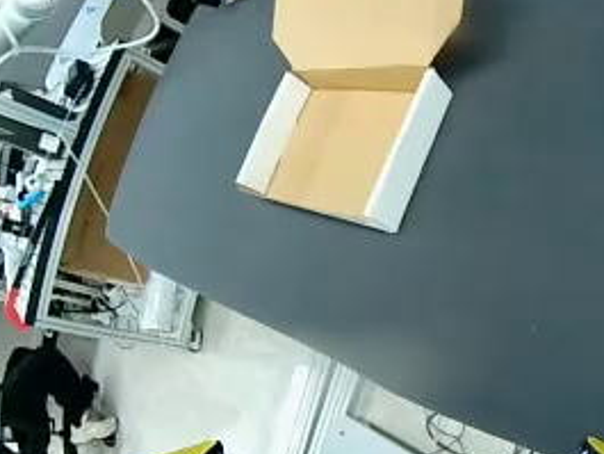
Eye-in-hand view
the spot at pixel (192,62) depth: 84 centimetres.
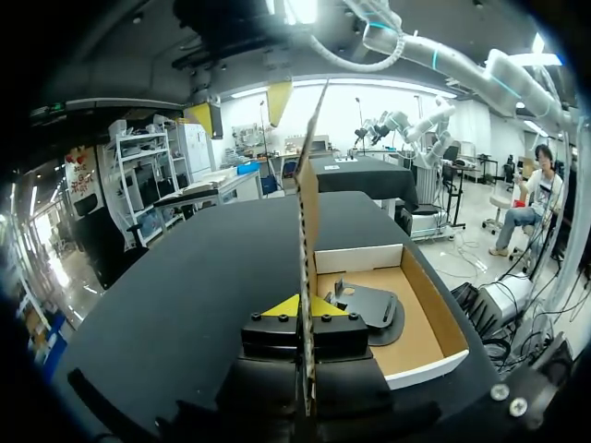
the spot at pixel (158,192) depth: 241 centimetres.
